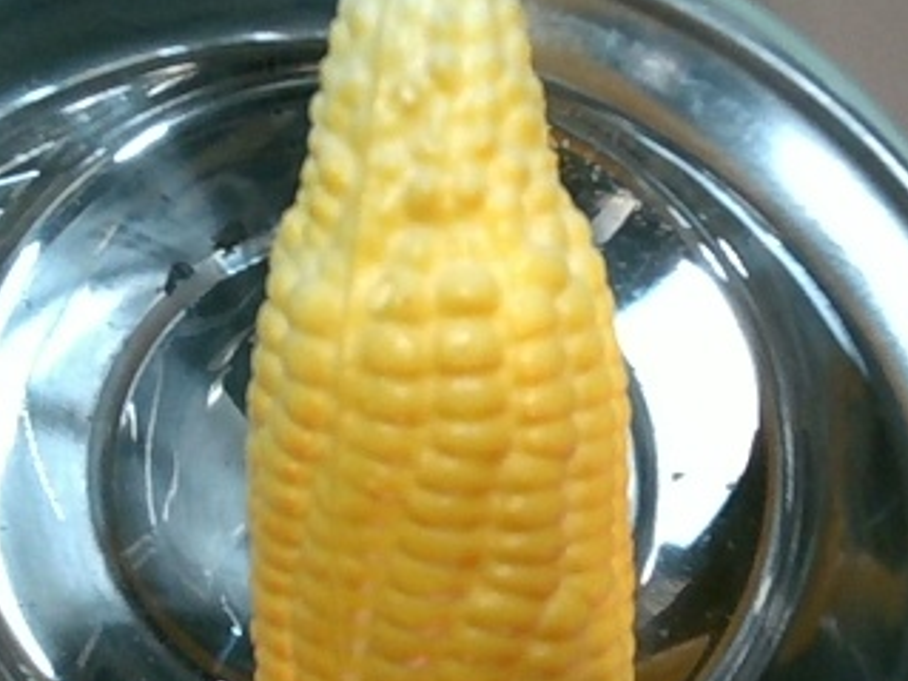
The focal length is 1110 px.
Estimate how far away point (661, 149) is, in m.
0.161
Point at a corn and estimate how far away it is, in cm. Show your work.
Position in the image: (439, 457)
Edges: (248, 494), (629, 485)
Span in pixels = sqrt((629 - 248)^2 + (494 - 485)^2) = 381 px
True span: about 4.3 cm
Distance from the camera = focal length * true span / span in pixels = 1110 * 4.3 / 381 = 12.5 cm
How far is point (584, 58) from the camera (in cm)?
15.2
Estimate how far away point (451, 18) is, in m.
0.108
